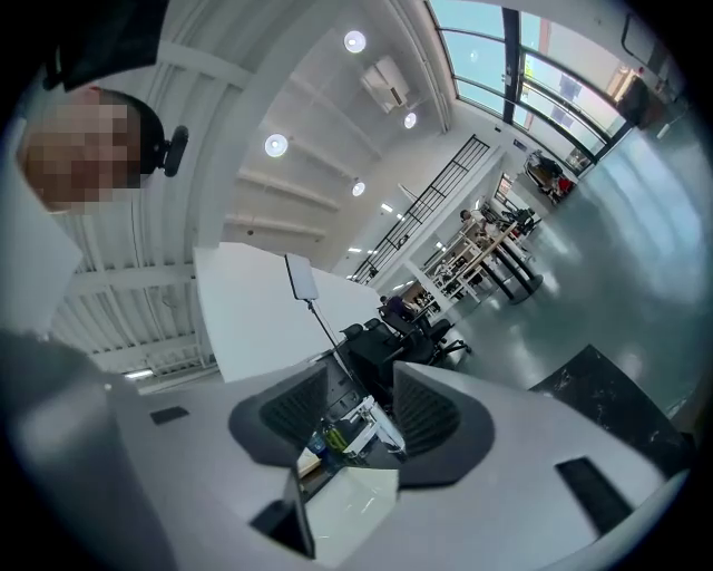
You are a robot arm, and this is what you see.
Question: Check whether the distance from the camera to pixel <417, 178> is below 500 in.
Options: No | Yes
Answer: Yes

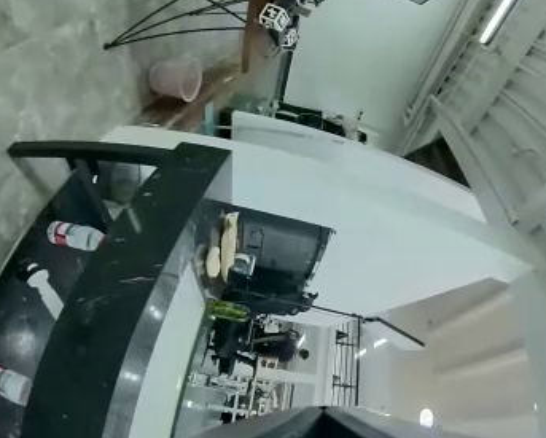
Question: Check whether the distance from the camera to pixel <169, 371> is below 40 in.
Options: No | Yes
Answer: Yes

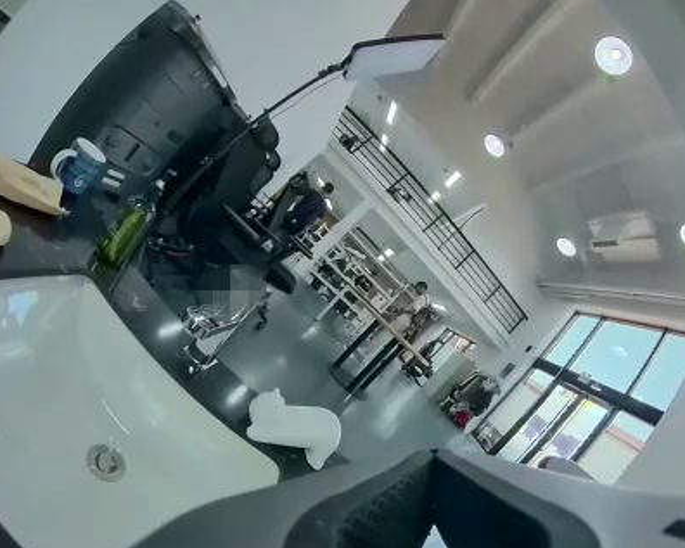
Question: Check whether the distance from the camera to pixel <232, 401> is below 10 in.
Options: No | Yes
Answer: No

